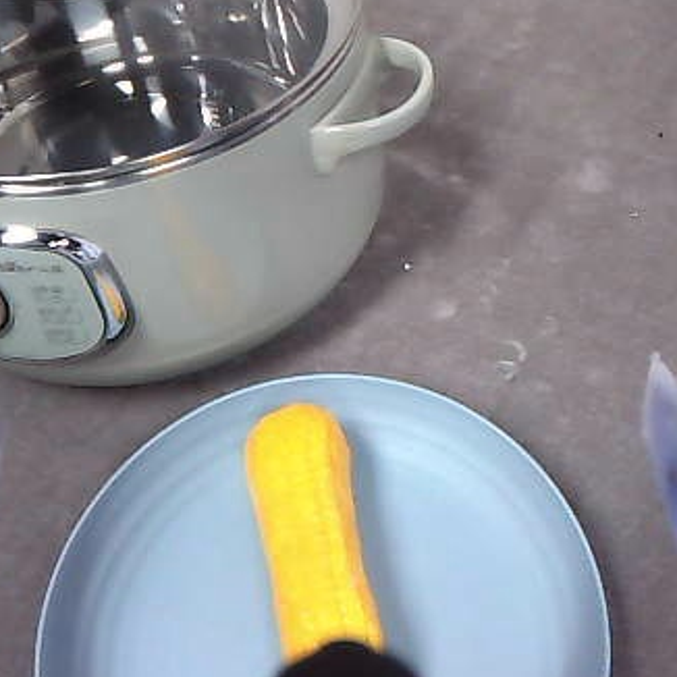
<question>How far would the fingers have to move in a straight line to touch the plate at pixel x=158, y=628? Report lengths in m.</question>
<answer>Estimated at 0.076 meters.</answer>
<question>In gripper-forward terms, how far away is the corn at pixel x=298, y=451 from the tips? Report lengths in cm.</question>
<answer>Something like 18.5 centimeters.</answer>
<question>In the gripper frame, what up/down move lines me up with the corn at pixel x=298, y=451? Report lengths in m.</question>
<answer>You'd move 0.139 meters down.</answer>
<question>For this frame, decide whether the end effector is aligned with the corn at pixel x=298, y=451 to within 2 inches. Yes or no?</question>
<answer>no</answer>
